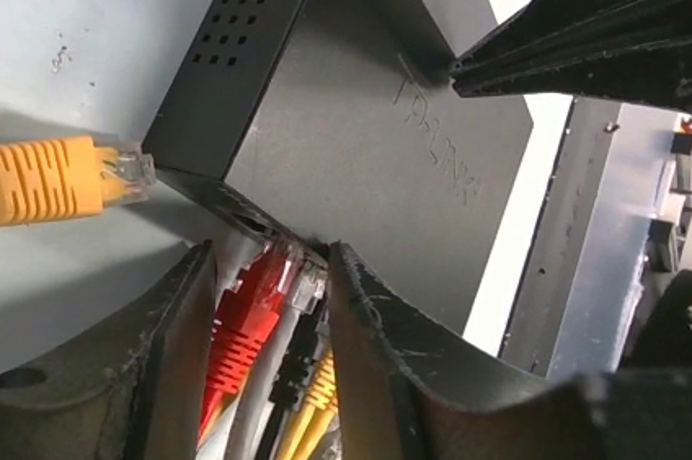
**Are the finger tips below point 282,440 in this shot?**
No.

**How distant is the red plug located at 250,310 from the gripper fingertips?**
Measured at the fingertips, my distance to the red plug located at 250,310 is 1.2 centimetres.

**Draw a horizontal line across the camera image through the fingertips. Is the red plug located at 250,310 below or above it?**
The red plug located at 250,310 appears below the fingertips in the camera image.

